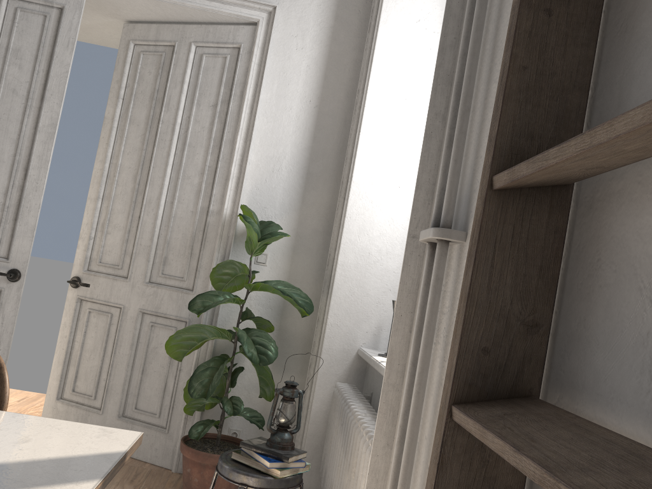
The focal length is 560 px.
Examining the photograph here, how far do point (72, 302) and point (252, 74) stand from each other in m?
1.91

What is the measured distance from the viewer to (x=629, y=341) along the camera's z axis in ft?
1.66

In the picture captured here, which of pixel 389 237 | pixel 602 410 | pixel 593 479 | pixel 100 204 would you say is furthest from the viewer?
pixel 100 204

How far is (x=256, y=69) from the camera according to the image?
3552 mm

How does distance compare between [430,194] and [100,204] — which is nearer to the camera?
[430,194]

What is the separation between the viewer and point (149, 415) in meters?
3.49

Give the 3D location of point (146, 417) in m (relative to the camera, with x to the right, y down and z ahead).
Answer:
(-1.12, 1.04, 3.50)

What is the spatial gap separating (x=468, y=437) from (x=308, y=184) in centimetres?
300

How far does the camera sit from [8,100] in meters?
3.45

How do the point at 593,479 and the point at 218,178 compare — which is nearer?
the point at 593,479

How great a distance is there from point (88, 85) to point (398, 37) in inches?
1654

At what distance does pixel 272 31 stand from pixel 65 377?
8.57 ft

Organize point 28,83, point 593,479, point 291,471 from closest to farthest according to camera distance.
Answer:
point 593,479 → point 291,471 → point 28,83

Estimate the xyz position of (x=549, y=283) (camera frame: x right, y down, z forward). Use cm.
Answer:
(25, 4, 63)

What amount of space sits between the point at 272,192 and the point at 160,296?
0.96 metres

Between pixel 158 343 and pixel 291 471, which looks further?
pixel 158 343

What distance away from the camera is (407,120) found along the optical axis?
3248mm

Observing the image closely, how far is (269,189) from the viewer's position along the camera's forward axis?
139 inches

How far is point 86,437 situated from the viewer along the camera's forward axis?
133cm

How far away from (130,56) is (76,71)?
40.7m

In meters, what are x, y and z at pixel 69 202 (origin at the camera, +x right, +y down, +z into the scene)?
(-19.04, -3.50, 41.83)

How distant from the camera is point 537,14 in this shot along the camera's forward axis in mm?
638

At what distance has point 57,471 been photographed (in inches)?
43.5
